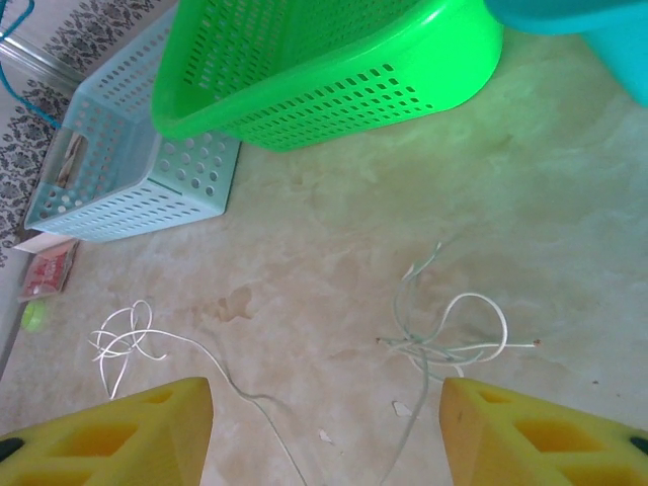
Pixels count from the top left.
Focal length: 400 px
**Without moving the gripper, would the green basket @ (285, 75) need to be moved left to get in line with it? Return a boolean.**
False

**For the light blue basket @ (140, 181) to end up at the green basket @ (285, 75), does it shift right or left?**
Right.

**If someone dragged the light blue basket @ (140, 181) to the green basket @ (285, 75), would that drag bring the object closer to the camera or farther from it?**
Closer.

